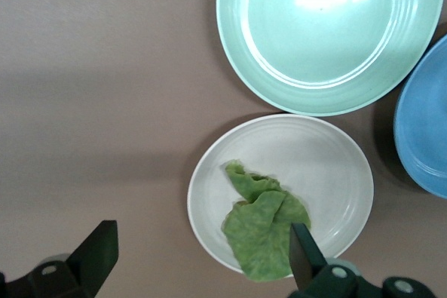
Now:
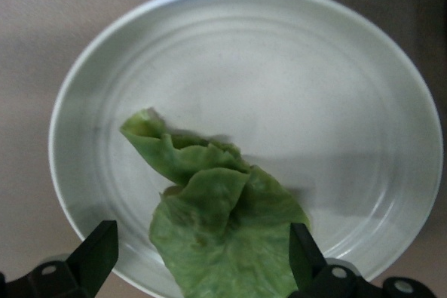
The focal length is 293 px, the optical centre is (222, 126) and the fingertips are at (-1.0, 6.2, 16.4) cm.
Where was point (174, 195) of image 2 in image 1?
[245, 205]
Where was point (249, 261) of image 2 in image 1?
[277, 245]
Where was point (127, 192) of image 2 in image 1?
[214, 203]
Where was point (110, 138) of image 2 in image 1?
[213, 173]
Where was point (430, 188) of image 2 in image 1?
[369, 204]
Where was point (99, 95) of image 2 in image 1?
[215, 152]
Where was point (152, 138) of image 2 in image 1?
[241, 174]
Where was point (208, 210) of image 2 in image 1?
[264, 213]
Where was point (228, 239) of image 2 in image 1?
[270, 230]
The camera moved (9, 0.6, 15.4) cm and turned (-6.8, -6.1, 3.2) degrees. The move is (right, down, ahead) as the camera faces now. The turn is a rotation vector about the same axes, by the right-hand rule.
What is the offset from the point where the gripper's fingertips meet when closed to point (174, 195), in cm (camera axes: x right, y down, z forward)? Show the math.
Same point in image 1: (245, 205)
Lens distortion: small
Corrected for the turn = (245, 205) rotated by (6.8, 6.1, -3.2) degrees = (279, 167)
Shift in x = 279 − 174 = 105 px
Pixels from centre = 279 − 222 = 57 px
Depth = (focal length × move right − pixels from centre × move ahead) / shift = (293 × 9 − 57 × 15.4) / 105 = (2637 − 877.8) / 105 = 1759.2 / 105 = 16.8 cm
Right of the camera = (x − centre x) × depth / focal length = (174 − 222) × 16.8 / 293 = -2.8 cm
Down from the camera = (y − centre y) × depth / focal length = (195 − 126) × 16.8 / 293 = 4.0 cm
Offset = (right, down, depth) − fingertips = (-2.8, 4.0, 16.8) − (-1.0, 6.2, 16.4) = (-1.8, -2.2, 0.4) cm
Would closing now pinch that exact spot? no
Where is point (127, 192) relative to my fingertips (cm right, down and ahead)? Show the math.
Same point in image 1: (214, 203)
Lens distortion: small
Corrected for the turn = (214, 203) rotated by (6.8, 6.1, -3.2) degrees = (248, 166)
Shift in x = 248 − 127 = 121 px
Pixels from centre = 248 − 222 = 26 px
Depth = (focal length × move right − pixels from centre × move ahead) / shift = (293 × 9 − 26 × 15.4) / 121 = (2637 − 400.4) / 121 = 2236.6 / 121 = 18.5 cm
Right of the camera = (x − centre x) × depth / focal length = (127 − 222) × 18.5 / 293 = -6.0 cm
Down from the camera = (y − centre y) × depth / focal length = (192 − 126) × 18.5 / 293 = 4.2 cm
Offset = (right, down, depth) − fingertips = (-6.0, 4.2, 18.5) − (-1.0, 6.2, 16.4) = (-5.0, -2.0, 2.1) cm
Would closing now pinch that exact spot? no
